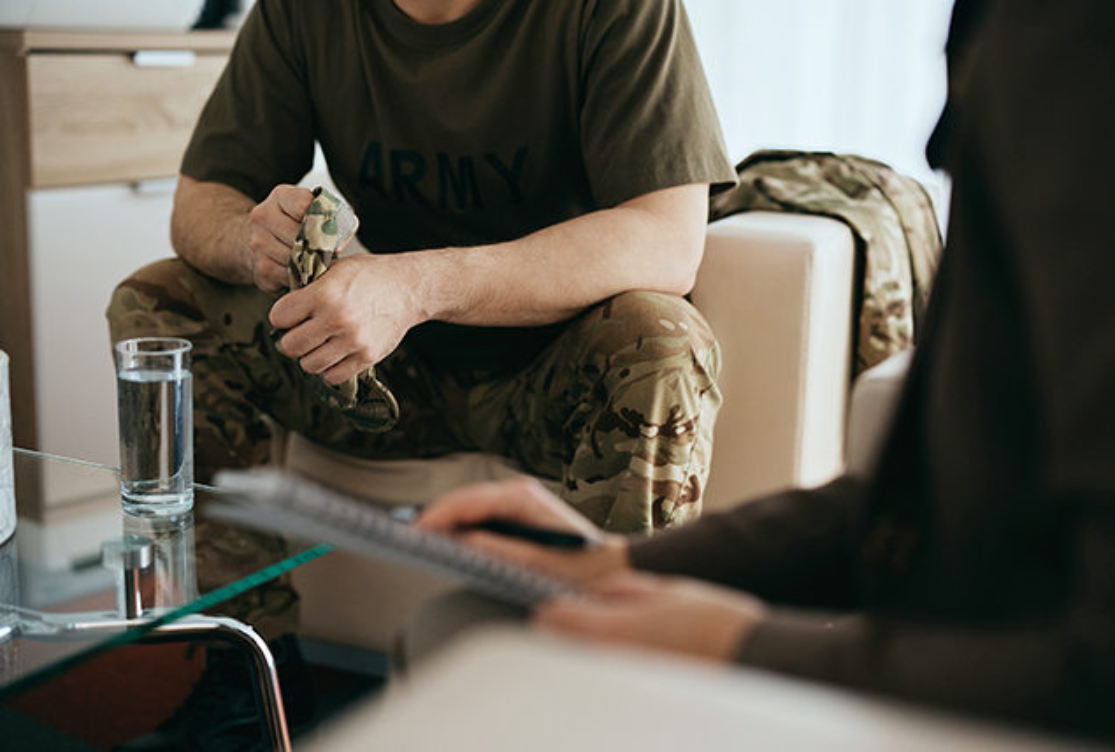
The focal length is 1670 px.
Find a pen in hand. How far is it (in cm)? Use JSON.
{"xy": [511, 529], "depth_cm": 98.6}
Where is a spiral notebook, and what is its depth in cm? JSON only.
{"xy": [367, 533], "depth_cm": 84.6}
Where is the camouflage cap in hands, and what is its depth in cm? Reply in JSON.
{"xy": [309, 269], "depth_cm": 158.4}
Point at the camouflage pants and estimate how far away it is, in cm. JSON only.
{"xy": [529, 417], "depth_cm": 175.8}
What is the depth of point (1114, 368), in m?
0.83
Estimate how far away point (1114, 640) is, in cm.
83.5
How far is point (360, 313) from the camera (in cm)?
156.3
